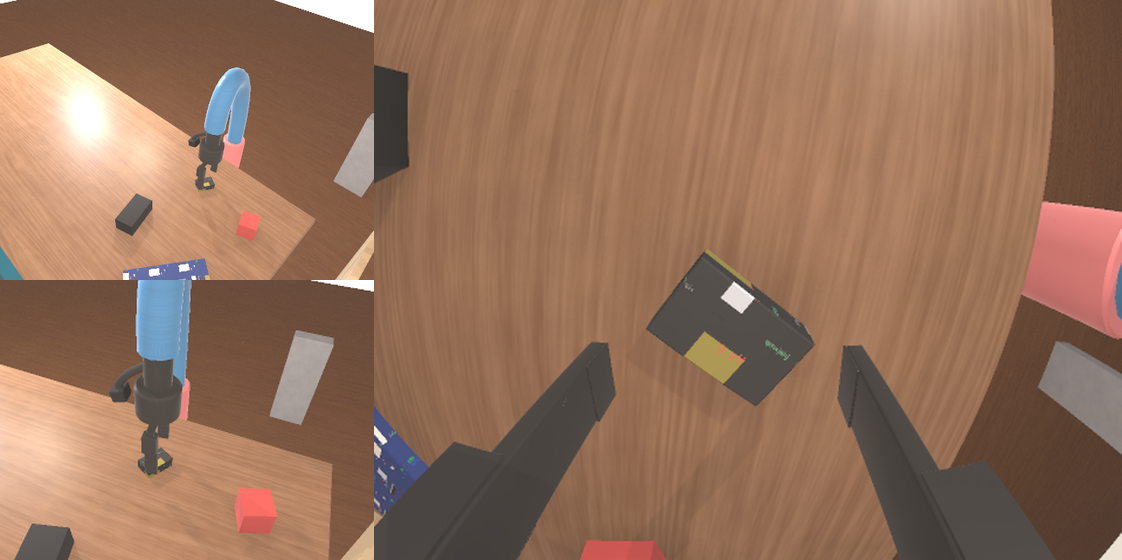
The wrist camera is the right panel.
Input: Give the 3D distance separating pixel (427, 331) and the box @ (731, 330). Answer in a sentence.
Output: That's roughly 19.8 cm.
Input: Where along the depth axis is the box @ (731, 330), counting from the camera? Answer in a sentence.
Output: That's 15.2 cm.
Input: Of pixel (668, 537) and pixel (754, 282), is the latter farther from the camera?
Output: nope
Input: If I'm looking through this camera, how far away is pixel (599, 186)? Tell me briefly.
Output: Close to 15.8 cm.
